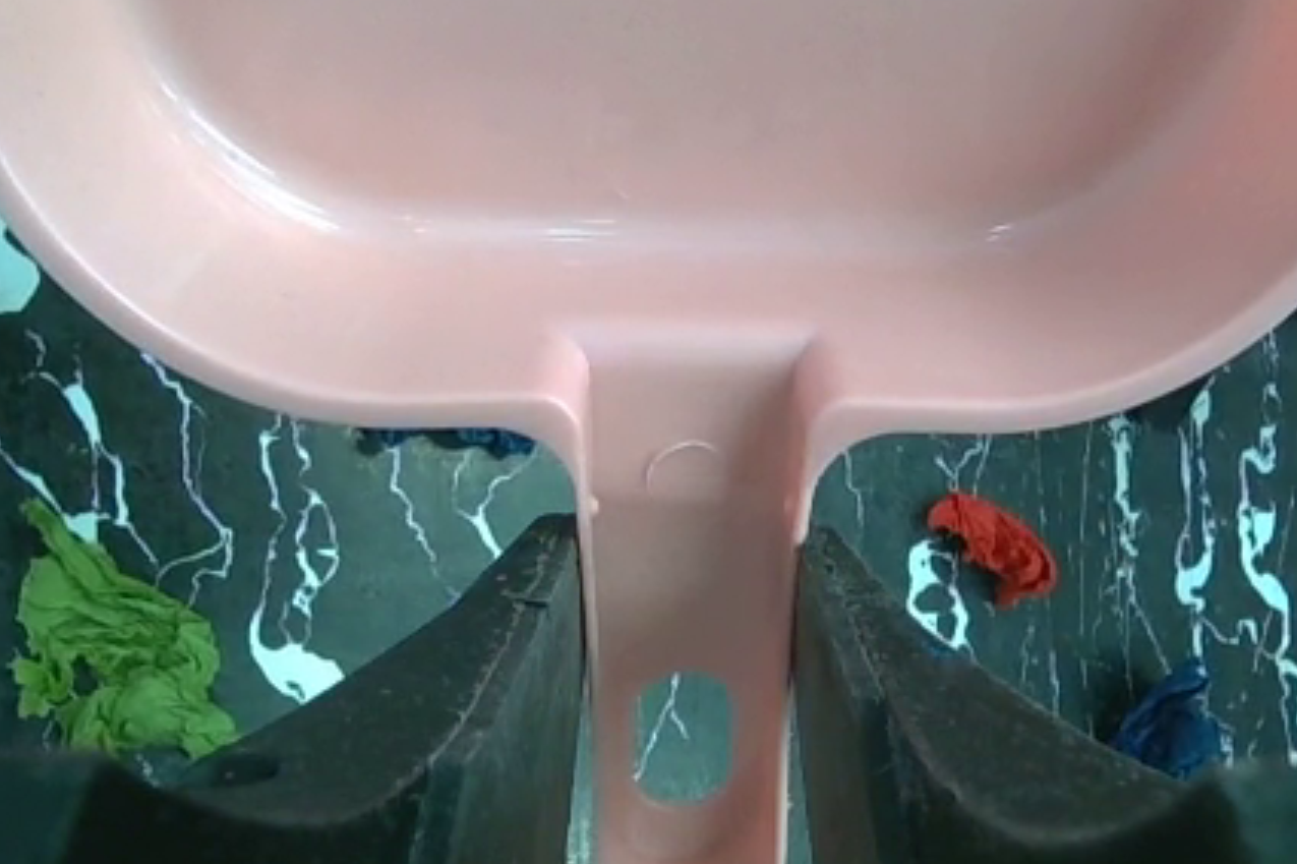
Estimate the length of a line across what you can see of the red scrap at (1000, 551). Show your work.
Real span: about 4.9 cm
Endpoints: (951, 494), (1037, 593)
Apparent span = sqrt((1037 - 951)^2 + (593 - 494)^2) = 131 px
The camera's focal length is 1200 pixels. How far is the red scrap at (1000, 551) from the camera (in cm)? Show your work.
Distance from the camera = focal length * real span / apparent span = 1200 * 4.9 / 131 = 44.9 cm
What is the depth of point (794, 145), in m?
0.13
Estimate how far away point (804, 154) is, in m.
0.13
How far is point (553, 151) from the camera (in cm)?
13.2
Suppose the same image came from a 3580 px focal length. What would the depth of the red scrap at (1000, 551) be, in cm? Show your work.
Distance from the camera = focal length * real span / apparent span = 3580 * 4.9 / 131 = 133.9 cm
